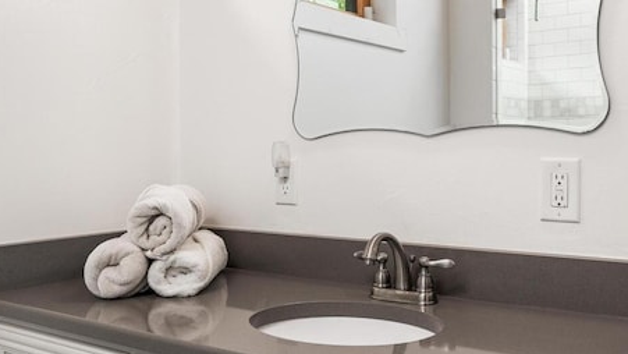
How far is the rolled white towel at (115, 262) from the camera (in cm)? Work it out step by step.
Edges: (83, 267), (148, 267)
Actual size ≈ 13.7 cm
Size in the image = 148 - 83 = 65 px
Focal length ≈ 740 px
Distance = focal length * actual size / size in the image = 740 * 13.7 / 65 = 156.0 cm
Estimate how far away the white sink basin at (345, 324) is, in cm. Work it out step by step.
Edges: (250, 324), (440, 324)
Actual size ≈ 38.2 cm
Size in the image = 440 - 250 = 190 px
Distance = focal length * actual size / size in the image = 740 * 38.2 / 190 = 148.8 cm
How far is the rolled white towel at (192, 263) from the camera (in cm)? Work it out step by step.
Edges: (151, 290), (224, 241)
Actual size ≈ 19.0 cm
Size in the image = sqrt((224 - 151)^2 + (290 - 241)^2) = 88 px
Distance = focal length * actual size / size in the image = 740 * 19.0 / 88 = 159.8 cm
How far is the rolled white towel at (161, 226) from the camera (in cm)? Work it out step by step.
Edges: (126, 222), (204, 222)
Actual size ≈ 16.8 cm
Size in the image = 204 - 126 = 78 px
Distance = focal length * actual size / size in the image = 740 * 16.8 / 78 = 159.4 cm
